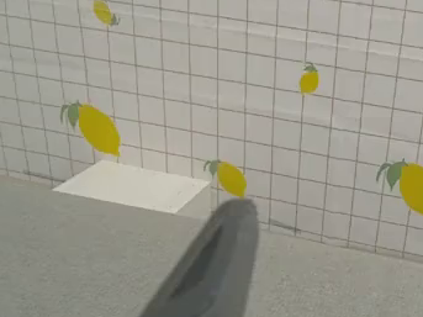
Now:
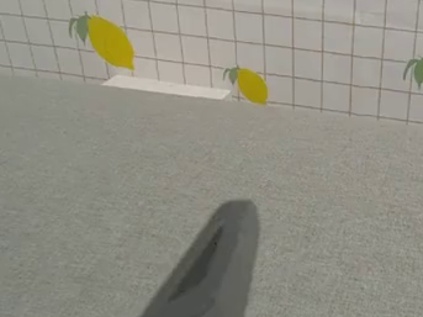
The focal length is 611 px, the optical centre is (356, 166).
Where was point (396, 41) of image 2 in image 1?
[370, 145]
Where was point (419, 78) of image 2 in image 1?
[391, 181]
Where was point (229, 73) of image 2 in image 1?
[210, 165]
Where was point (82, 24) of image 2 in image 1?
[72, 110]
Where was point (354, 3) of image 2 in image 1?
[332, 108]
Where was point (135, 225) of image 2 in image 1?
out of view
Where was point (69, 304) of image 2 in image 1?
out of view
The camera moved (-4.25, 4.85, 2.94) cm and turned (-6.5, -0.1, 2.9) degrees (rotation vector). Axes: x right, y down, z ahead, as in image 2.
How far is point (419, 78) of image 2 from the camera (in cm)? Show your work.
Same point in image 1: (391, 181)
Lens distortion: small
Corrected for the turn = (391, 181) rotated by (6.5, 0.1, -2.9) degrees = (391, 110)
Shift in y = 110 - 78 = 32 px
Pixels from centre = 110 - 166 = -56 px
Depth = (focal length * move down - pixels from centre * move ahead) / shift = (611 * 4.85 - (-56) * 2.94) / 32 = (2963.35 - (-164.64)) / 32 = 3127.99 / 32 = 97.7 cm
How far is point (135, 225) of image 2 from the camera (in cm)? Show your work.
Same point in image 1: out of view, so can't triangulate
Estimated depth: about 33.1 cm
